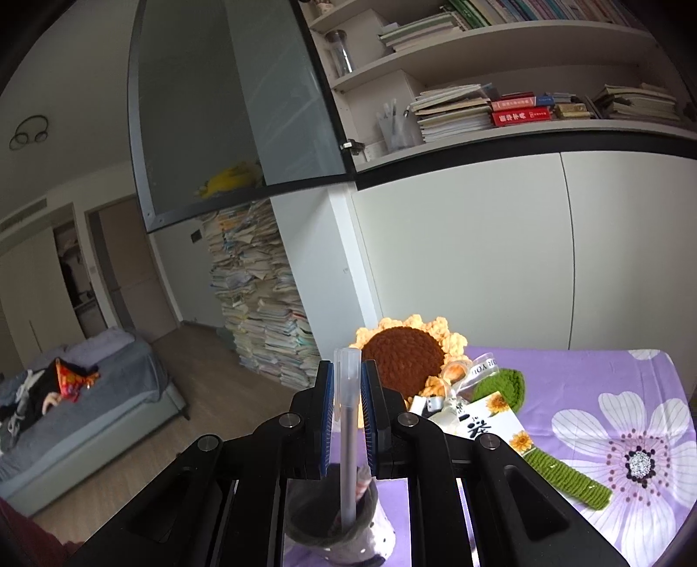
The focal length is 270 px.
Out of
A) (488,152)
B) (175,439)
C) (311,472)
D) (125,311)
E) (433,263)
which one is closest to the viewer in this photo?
(311,472)

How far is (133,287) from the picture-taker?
2.814m

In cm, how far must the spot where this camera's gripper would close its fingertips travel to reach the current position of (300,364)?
112.2

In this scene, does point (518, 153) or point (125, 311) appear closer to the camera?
point (518, 153)

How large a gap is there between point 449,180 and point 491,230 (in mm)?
140

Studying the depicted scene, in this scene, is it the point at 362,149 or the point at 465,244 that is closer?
the point at 465,244

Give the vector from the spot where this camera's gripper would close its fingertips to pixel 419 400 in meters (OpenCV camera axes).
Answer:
(0.081, 0.077, 0.148)

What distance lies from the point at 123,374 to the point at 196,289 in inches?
68.07

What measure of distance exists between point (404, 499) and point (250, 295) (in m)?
1.212

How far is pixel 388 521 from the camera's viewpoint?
156mm

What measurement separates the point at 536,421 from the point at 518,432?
58 mm

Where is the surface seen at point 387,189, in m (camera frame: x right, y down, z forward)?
(0.098, -0.262, 0.604)

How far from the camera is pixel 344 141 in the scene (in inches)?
24.18

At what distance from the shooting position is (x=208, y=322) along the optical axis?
105.88 inches

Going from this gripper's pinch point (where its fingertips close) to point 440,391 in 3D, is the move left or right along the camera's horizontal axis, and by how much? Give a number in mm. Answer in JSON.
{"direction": "right", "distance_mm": 106}

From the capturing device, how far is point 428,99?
48.3 centimetres

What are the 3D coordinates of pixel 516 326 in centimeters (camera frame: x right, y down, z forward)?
(40.2, 6.7, 54.0)

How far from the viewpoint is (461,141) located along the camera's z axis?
0.467 meters

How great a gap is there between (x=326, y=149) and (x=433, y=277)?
415 mm

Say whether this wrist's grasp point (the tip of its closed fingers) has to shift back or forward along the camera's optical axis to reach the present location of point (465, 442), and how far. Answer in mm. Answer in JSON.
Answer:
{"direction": "back", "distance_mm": 60}

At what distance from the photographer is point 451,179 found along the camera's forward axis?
50.3 cm

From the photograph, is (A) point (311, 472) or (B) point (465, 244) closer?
(A) point (311, 472)

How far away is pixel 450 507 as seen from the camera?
1.65 inches

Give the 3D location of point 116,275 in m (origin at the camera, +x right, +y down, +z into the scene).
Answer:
(-3.054, -0.298, 2.600)

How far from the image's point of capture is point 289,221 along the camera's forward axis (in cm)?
74.8

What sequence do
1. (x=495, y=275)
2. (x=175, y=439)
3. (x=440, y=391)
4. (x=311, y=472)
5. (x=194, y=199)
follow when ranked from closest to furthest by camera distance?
(x=311, y=472) → (x=440, y=391) → (x=194, y=199) → (x=495, y=275) → (x=175, y=439)

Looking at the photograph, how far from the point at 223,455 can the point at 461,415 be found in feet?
0.862
